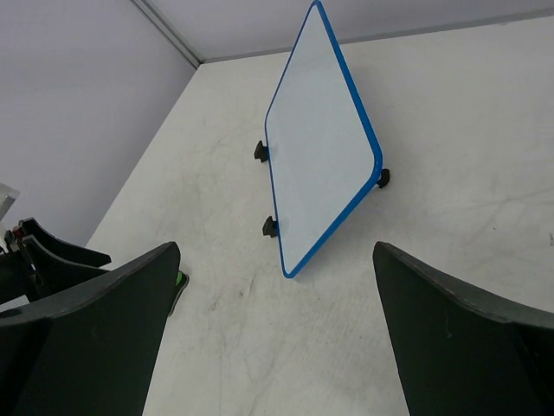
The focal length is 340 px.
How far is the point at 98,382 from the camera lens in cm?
8.6

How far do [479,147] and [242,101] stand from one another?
1.510ft

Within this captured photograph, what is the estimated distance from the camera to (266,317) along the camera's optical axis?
429 mm

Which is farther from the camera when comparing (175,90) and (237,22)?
(175,90)

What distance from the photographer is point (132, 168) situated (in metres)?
0.876

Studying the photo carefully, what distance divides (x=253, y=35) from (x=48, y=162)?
529 mm

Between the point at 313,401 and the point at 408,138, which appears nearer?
the point at 313,401

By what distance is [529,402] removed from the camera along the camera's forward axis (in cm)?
6.2

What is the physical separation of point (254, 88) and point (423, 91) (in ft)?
1.157

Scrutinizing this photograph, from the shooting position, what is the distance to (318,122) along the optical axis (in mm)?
370

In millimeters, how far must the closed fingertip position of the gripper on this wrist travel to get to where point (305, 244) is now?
220

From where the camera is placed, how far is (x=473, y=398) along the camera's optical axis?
0.076 meters

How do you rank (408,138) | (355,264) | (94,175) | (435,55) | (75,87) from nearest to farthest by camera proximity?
(355,264) < (408,138) < (435,55) < (75,87) < (94,175)

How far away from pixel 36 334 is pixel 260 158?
1.641 ft

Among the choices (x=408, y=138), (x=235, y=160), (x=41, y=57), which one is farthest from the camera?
(x=41, y=57)

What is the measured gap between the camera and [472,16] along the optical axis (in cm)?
47.3

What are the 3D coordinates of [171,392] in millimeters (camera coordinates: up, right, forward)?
(-243, -144, 454)

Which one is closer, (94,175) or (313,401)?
(313,401)

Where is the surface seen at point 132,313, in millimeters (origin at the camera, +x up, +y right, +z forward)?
(-31, -45, 105)

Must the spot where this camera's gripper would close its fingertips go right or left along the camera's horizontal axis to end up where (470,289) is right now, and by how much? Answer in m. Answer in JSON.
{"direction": "right", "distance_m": 0.056}

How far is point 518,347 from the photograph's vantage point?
61 mm

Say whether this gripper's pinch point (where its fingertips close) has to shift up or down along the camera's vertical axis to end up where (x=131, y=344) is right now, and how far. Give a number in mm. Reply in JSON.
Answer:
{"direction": "down", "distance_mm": 23}

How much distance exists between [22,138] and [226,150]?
1.438ft

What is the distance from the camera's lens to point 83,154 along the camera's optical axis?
78.7cm

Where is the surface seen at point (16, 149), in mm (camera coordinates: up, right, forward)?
(131, -542, 694)

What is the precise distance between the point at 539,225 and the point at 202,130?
613mm

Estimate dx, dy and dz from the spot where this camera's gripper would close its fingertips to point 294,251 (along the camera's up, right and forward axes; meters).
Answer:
(-0.028, 0.021, 0.243)
